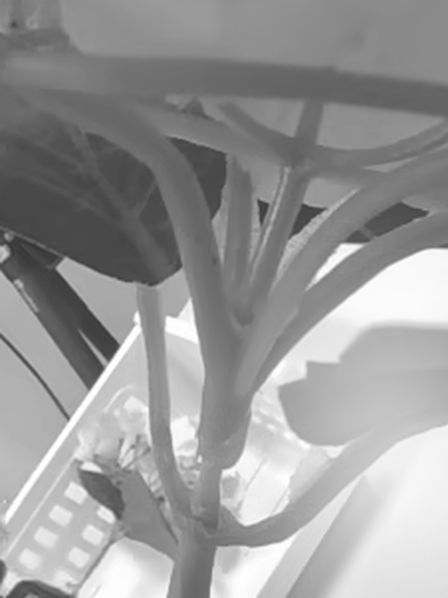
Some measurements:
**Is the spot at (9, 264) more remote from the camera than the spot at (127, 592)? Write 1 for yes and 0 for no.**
1

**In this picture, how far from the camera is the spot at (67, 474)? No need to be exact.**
~741 mm.

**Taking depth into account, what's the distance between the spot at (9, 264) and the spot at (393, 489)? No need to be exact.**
~719 mm.

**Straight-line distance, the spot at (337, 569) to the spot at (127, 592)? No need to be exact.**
~230 mm.

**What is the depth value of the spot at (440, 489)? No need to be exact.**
~532 mm.

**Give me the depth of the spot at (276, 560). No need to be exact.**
~542 mm.

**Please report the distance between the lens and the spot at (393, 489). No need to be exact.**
~560 mm.

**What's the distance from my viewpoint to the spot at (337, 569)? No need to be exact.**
~554 mm.

